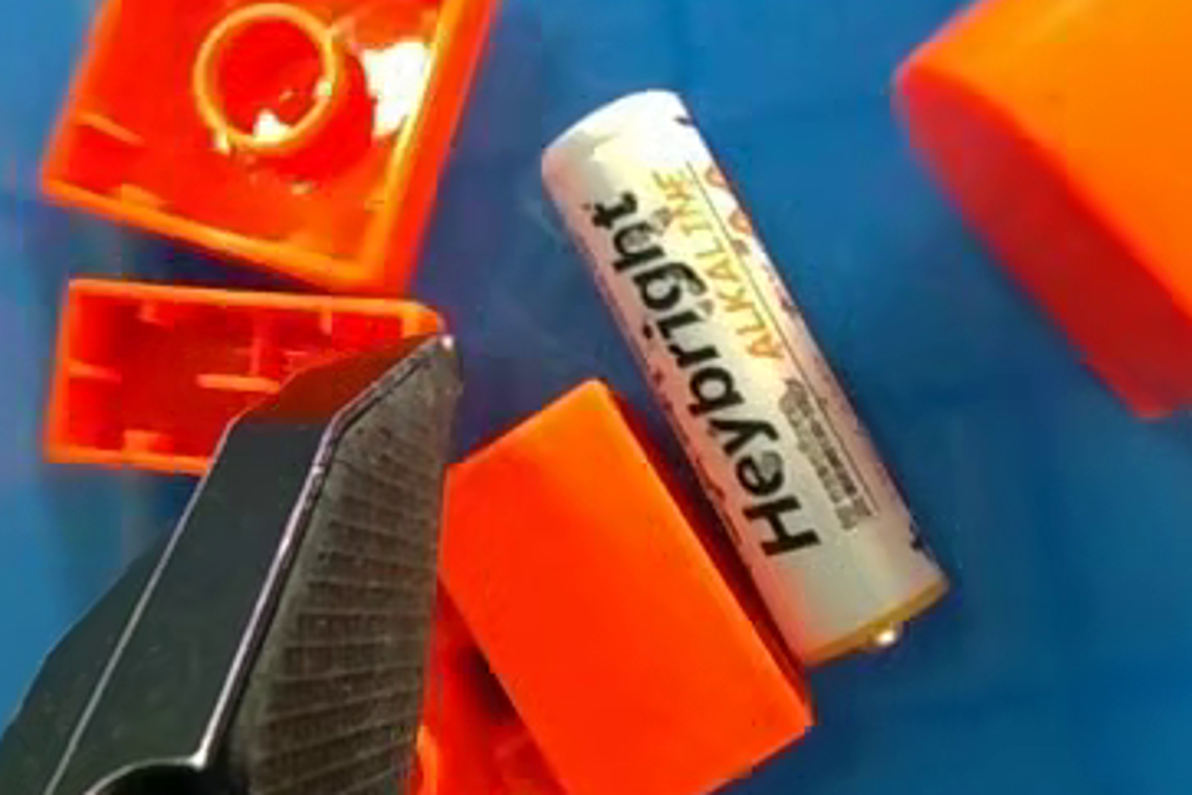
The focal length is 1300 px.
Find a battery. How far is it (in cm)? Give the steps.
Pixel: (819, 520)
Edge pixels: (594, 112), (883, 643)
Size in the image = √((883 − 594)² + (643 − 112)²) = 605 px
Physical size ≈ 5.2 cm
Depth = focal length × physical size ÷ size in the image = 1300 × 5.2 ÷ 605 = 11.2 cm
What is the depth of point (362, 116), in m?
0.119
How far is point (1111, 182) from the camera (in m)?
0.081
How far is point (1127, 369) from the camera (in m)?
0.104
